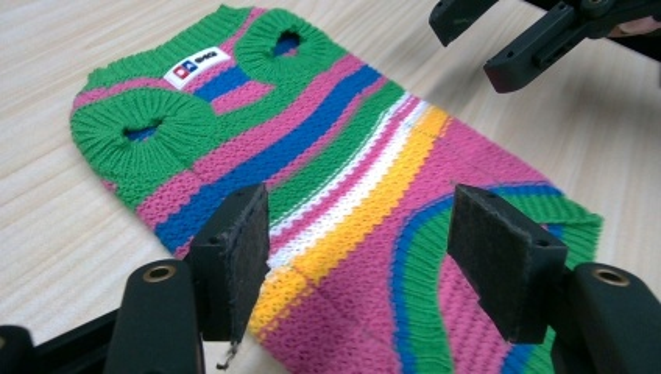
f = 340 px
closer to camera (the sweater near (335, 194) vs the smooth white woven label near (197, 66)) - The sweater
camera-to-point (56, 130) distance - 17.0 cm
depth reading for point (33, 323) - 12.4 cm
point (367, 49) / the sweater near (335, 194) distance - 13.2 cm
point (331, 136) distance from viewpoint - 18.3 cm
point (360, 197) depth value - 16.5 cm
point (226, 172) observed depth - 15.9 cm
